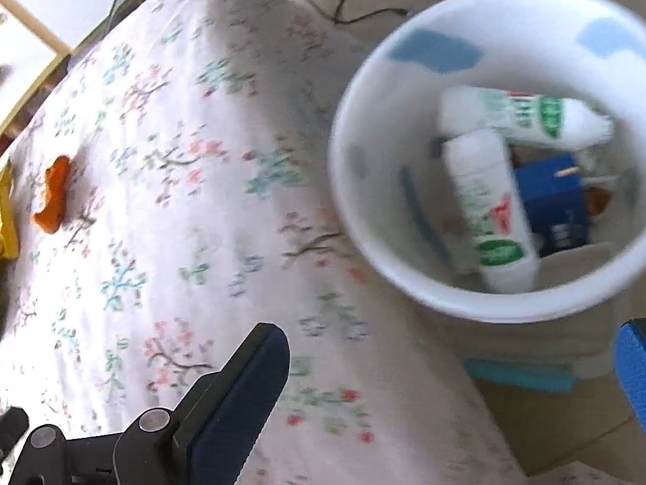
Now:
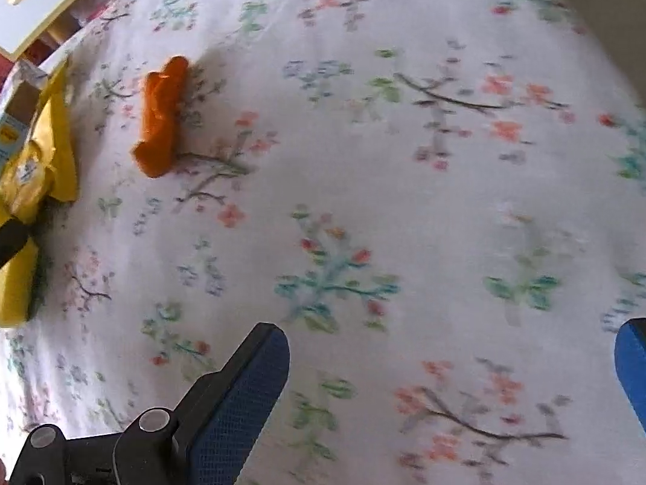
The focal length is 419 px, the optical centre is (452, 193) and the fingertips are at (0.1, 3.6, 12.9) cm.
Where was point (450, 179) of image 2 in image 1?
[168, 212]
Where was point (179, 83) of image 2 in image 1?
[63, 172]
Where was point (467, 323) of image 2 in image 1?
[171, 297]
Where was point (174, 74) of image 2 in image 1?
[59, 167]
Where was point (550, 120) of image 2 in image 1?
[216, 164]
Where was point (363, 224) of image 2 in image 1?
[134, 245]
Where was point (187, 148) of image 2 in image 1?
[68, 213]
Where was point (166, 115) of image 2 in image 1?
[54, 194]
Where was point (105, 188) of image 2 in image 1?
[33, 246]
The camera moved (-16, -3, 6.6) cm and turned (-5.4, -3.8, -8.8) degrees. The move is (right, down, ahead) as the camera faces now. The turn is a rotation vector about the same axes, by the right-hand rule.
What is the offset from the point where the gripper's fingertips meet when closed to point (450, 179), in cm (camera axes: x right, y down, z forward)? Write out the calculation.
Same point in image 1: (168, 212)
Lens distortion: too large to triangulate
Depth ≈ 16.2 cm
Right of the camera = (x − centre x) × depth ÷ focal length = (450 − 452) × 16.2 ÷ 419 = -0.1 cm
Down from the camera = (y − centre y) × depth ÷ focal length = (179 − 193) × 16.2 ÷ 419 = -0.5 cm
Offset = (right, down, depth) − fingertips = (-0.1, -0.5, 16.2) − (0.1, 3.6, 12.9) = (-0.2, -4.1, 3.3) cm
Is that point where the fingertips would close? no
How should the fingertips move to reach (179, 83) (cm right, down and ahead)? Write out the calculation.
Same point in image 1: (63, 172)
Lens distortion: too large to triangulate
Depth ≈ 19.0 cm
Right of the camera ≈ -15.1 cm
Down from the camera ≈ -6.1 cm
Offset = (right, down, depth) − fingertips = (-15.1, -6.1, 19.0) − (0.1, 3.6, 12.9) = (-15.2, -9.7, 6.1) cm
Is that point where the fingertips would close? no
